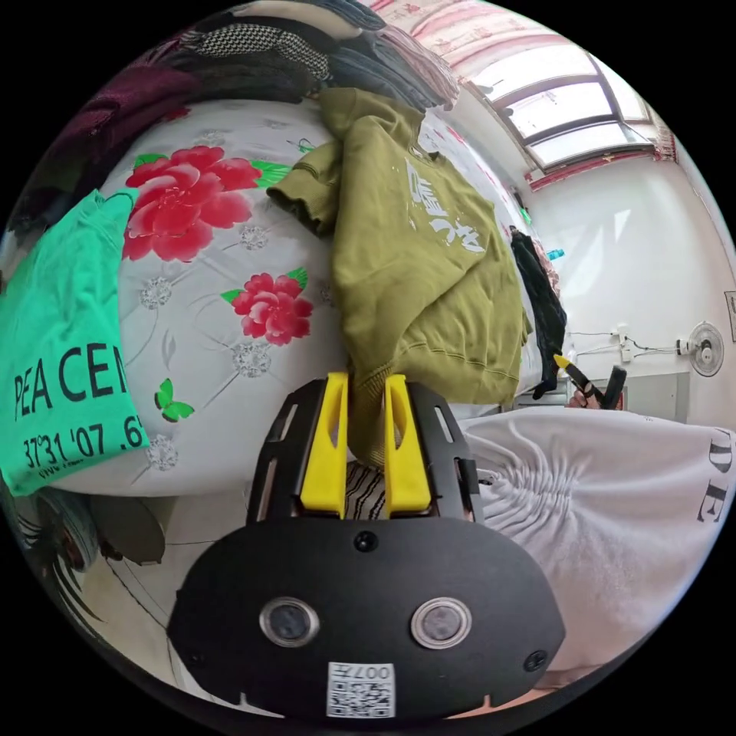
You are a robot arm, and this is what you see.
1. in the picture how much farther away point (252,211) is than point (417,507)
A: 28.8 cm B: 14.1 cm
B
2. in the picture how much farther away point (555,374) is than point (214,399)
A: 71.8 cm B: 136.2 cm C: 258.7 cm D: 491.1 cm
A
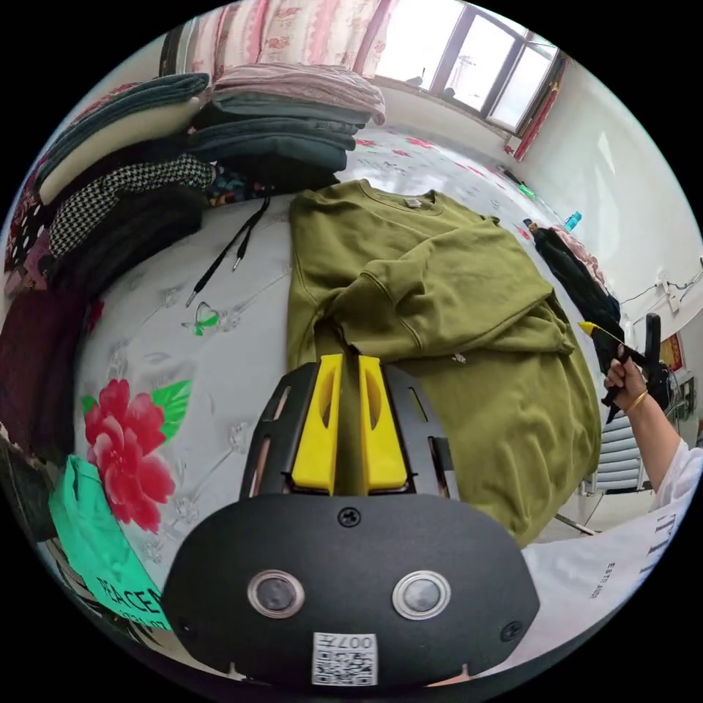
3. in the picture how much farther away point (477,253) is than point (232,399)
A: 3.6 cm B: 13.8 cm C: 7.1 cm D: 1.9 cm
B
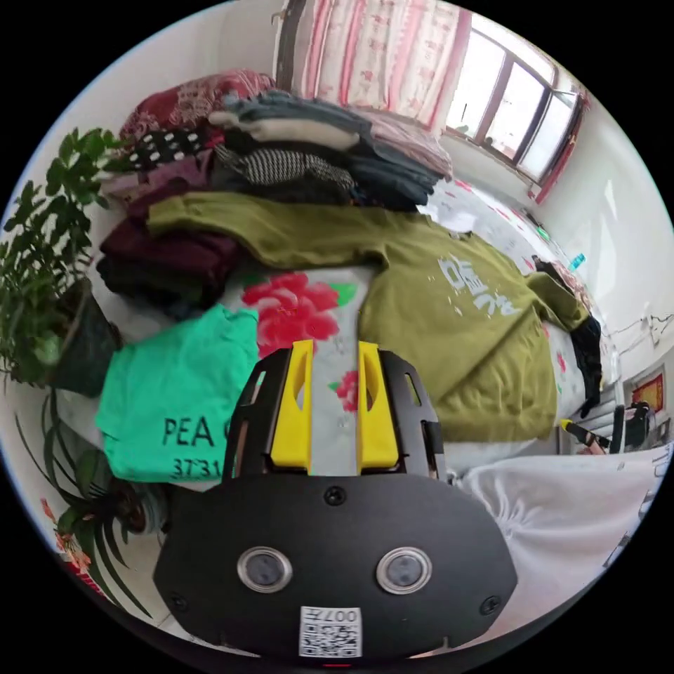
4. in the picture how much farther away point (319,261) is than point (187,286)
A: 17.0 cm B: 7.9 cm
A
